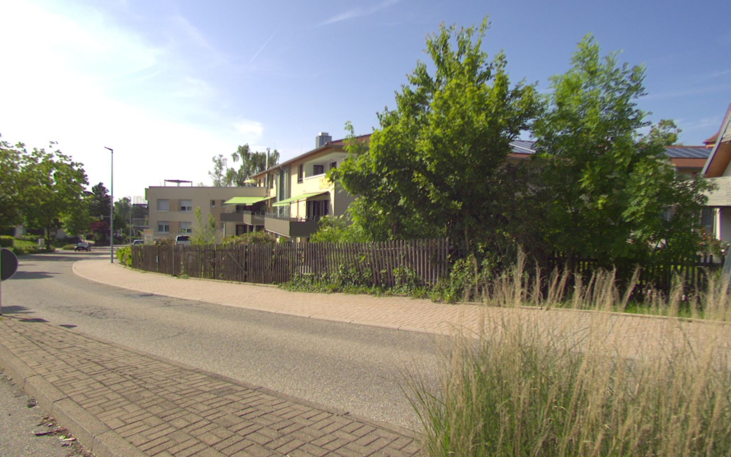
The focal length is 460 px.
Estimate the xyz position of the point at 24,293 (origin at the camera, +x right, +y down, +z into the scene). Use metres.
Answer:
(-10.65, 1.96, 13.85)

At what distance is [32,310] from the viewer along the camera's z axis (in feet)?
32.4

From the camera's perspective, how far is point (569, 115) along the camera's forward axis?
9431 mm

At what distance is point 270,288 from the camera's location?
13028mm

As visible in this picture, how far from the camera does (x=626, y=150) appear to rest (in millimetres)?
8215

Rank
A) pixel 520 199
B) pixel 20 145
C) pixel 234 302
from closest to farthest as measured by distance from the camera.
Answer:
pixel 520 199, pixel 234 302, pixel 20 145

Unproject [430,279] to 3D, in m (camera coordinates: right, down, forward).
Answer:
(1.38, 1.05, 9.94)

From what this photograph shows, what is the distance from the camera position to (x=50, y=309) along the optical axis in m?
10.1

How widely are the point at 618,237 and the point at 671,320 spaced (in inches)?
74.1

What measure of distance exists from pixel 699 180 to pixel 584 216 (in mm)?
1901

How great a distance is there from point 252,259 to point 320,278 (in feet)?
10.1

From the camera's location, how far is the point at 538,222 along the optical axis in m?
8.71

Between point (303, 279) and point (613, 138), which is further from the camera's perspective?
point (303, 279)

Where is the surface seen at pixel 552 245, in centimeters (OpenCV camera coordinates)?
(356, 30, 898)

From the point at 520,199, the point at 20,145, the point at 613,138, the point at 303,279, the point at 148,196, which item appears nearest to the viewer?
the point at 520,199

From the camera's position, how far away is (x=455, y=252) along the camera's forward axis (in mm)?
10124

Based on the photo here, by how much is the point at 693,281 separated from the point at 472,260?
4.68m

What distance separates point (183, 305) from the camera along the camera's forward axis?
34.7 ft

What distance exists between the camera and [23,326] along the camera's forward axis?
22.9ft

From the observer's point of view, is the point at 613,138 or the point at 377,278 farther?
the point at 377,278

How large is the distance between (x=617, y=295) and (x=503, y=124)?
427 centimetres

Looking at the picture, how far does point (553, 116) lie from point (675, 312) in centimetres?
387

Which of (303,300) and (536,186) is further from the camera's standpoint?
(303,300)
